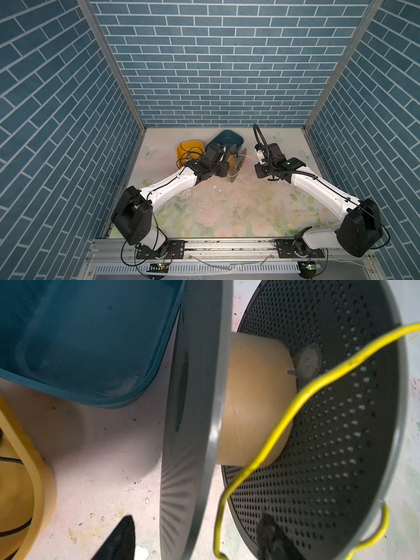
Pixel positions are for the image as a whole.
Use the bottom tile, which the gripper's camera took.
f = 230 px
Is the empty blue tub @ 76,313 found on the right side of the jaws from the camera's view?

Nope

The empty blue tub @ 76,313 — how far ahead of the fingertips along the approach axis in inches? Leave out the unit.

8.5

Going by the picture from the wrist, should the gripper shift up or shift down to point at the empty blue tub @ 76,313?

up

